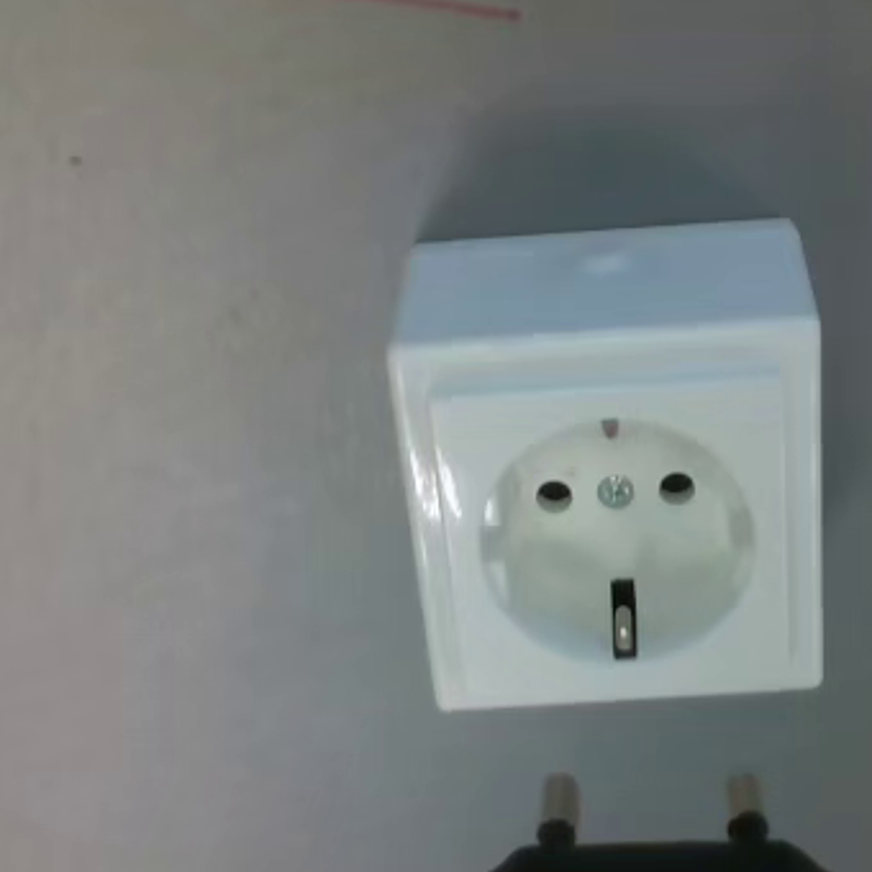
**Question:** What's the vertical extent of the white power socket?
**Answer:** 4.8 centimeters

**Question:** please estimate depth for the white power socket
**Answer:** 23.2 centimeters

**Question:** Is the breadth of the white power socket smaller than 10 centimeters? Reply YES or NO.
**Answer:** YES

